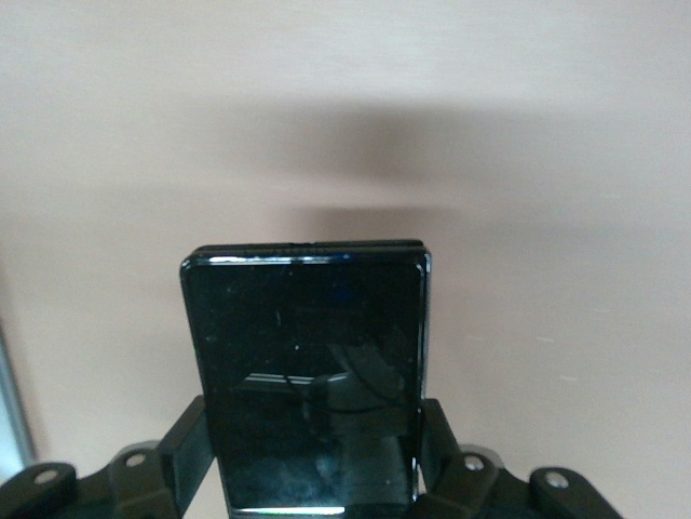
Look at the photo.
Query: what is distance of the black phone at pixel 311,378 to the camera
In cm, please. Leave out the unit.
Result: 12.9
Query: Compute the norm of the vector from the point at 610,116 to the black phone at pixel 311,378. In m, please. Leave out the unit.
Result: 0.174
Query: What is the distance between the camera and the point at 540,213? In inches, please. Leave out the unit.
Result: 8.1
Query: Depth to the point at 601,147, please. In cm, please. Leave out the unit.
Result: 19.1
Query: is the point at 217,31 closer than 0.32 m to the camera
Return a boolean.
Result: true
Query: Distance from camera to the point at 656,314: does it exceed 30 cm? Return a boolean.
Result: false
